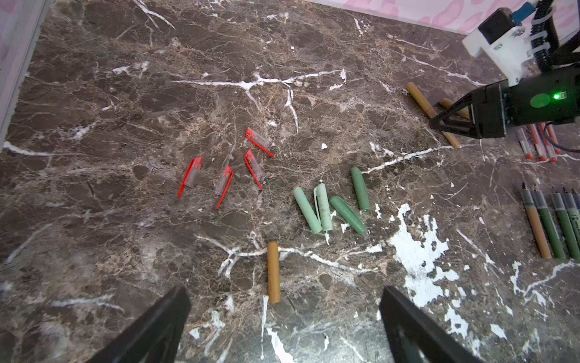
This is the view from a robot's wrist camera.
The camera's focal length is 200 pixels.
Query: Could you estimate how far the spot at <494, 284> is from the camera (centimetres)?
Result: 30.2 cm
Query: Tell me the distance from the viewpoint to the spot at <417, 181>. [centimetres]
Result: 32.4 cm
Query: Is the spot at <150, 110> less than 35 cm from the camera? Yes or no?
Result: yes
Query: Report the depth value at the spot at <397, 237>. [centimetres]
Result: 28.7 cm
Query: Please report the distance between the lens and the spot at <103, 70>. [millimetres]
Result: 260 mm
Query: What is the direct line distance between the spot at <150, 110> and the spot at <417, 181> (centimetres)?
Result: 39.8 cm
